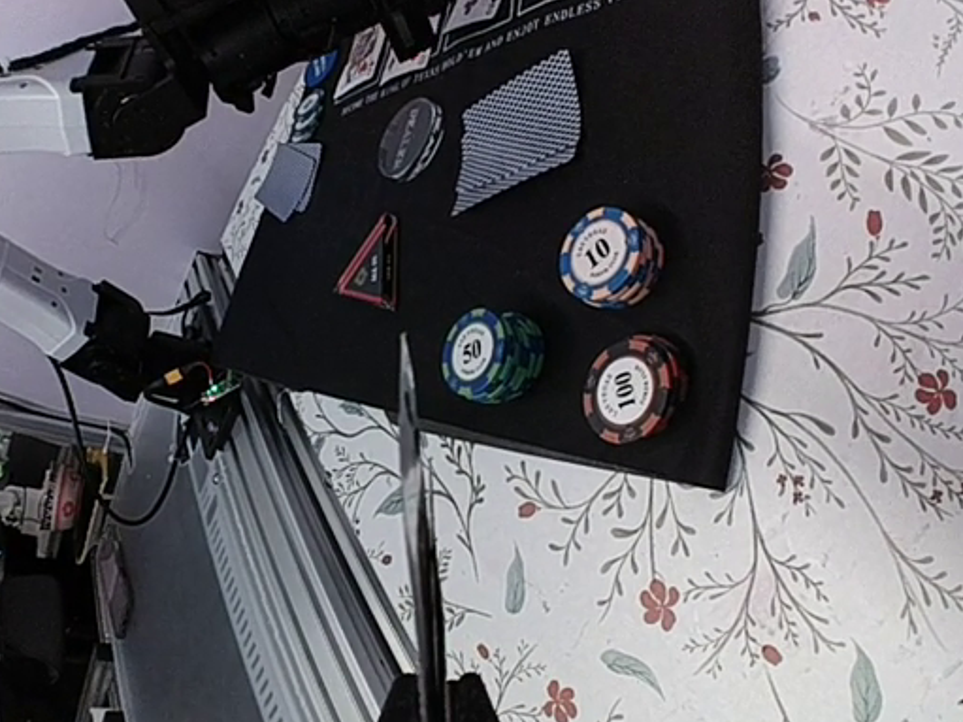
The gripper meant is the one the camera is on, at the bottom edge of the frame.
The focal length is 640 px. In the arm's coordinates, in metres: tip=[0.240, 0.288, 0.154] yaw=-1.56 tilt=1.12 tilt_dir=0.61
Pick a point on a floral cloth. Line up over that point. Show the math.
Floral cloth: pixel (798, 645)
Going straight down, the gripper lands at: (769, 632)
Offset right in the image ≈ 0.010 m
Offset up in the image ≈ -0.005 m
Image right, in the arm's axes = (cos(yaw), sin(yaw)) = (cos(-1.56), sin(-1.56)) = (0.011, -1.000)
Image up, in the arm's axes = (-sin(yaw), cos(yaw)) = (1.000, 0.011)
Move = offset right × image right + offset up × image up = 0.010 × (0.011, -1.000) + (-0.005) × (1.000, 0.011) = (-0.005, -0.010) m
New position = tip + move = (0.240, 0.288) + (-0.005, -0.010) = (0.235, 0.278) m
Distance to move = √((-0.005)² + (-0.010)²) = 0.011 m
Already lined up (within 0.02 m)? 0.011 < 0.02, so yes
